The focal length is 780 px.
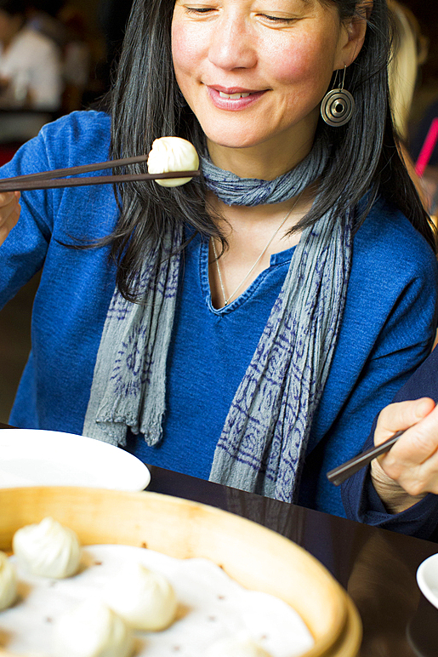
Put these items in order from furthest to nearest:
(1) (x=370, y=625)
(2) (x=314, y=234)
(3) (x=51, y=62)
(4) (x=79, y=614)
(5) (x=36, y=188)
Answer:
(3) (x=51, y=62), (2) (x=314, y=234), (5) (x=36, y=188), (1) (x=370, y=625), (4) (x=79, y=614)

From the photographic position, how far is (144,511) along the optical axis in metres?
0.64

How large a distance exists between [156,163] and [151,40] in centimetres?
38

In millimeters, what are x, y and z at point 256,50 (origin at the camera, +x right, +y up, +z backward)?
(55, 410, -1136)

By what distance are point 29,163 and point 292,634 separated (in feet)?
3.44

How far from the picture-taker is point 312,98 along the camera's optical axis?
1222 millimetres

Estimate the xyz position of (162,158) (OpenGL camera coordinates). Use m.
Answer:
(-0.08, 0.23, -1.04)

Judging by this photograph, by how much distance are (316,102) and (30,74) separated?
5516 mm

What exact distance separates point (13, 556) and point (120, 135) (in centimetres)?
91

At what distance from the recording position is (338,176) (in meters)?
1.37

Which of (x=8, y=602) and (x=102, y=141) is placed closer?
(x=8, y=602)

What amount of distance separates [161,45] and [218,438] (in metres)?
0.68

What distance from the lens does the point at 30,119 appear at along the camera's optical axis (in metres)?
5.61

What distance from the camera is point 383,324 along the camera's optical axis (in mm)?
1320

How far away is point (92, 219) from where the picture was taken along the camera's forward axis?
4.59 feet

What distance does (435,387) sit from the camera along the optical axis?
1164 mm

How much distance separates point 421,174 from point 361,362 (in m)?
2.37

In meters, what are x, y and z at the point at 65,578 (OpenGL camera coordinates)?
(-0.12, -0.20, -0.62)

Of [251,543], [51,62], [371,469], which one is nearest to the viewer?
[251,543]

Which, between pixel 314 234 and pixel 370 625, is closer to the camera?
pixel 370 625

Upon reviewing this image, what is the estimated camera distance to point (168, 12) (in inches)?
50.4

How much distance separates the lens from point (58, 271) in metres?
1.41

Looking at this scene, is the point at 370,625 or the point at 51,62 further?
the point at 51,62
